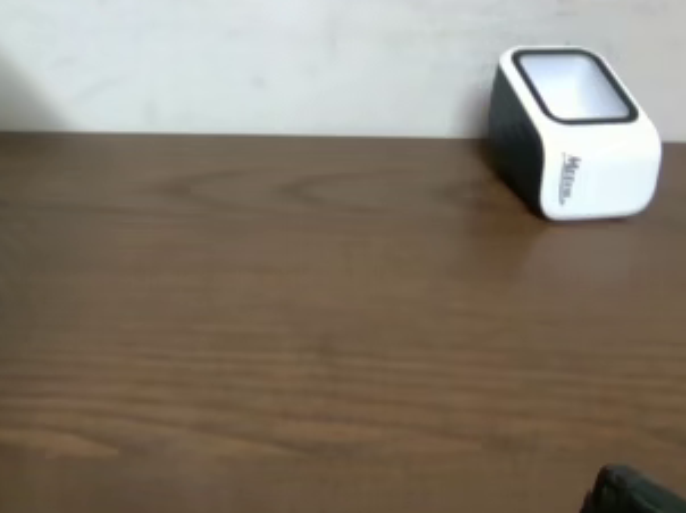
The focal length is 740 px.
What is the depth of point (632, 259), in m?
0.47
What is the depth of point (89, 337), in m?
0.38
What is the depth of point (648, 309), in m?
0.42
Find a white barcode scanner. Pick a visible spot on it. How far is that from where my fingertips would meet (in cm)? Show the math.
Where the fingertips would meet: at (261, 505), depth ≈ 9.5 cm
White barcode scanner: at (573, 141), depth ≈ 48.1 cm
Forward = object depth - fingertip depth = 48.1 - 9.5 = 38.6 cm
Right of the fingertips ≈ 20.0 cm
Down from the fingertips ≈ -10.1 cm
Total distance = √(forward² + right² + down²) = √(38.6² + 20.0² + (-10.1)²) = 44.6 cm
